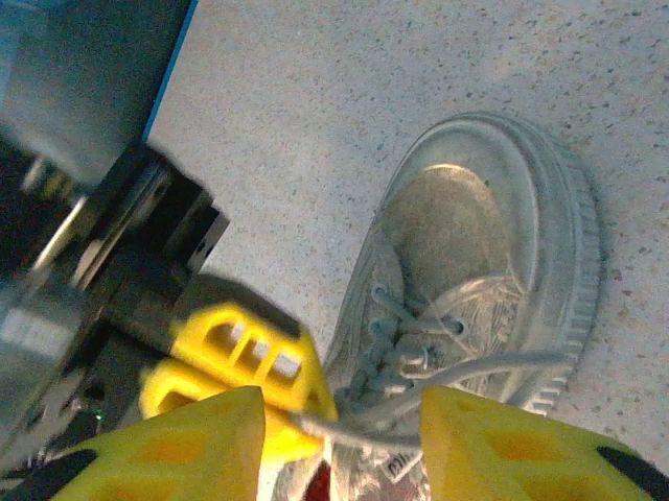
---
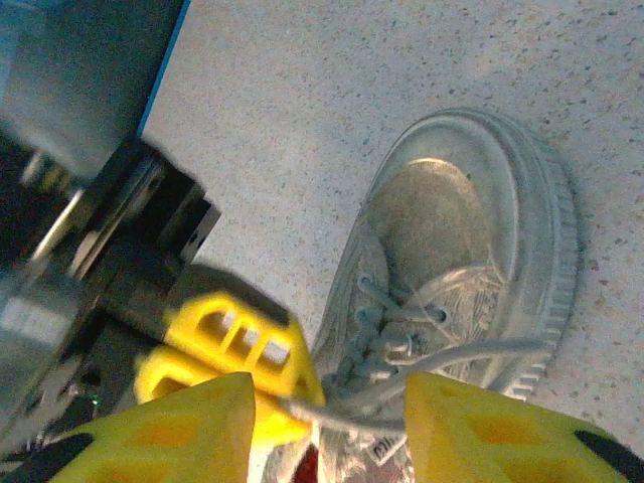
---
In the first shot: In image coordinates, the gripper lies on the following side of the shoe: left.
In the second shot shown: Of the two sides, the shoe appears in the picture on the right.
